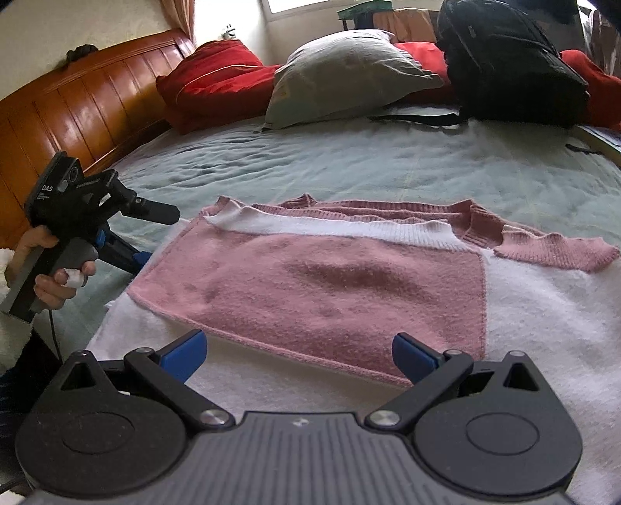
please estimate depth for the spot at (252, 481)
4 cm

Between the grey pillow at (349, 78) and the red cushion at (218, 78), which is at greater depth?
The red cushion

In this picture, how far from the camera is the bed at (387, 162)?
38 cm

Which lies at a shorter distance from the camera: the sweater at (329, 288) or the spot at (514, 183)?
The sweater at (329, 288)

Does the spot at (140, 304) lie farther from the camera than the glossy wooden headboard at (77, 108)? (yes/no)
No

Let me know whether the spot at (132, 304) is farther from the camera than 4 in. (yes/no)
Yes

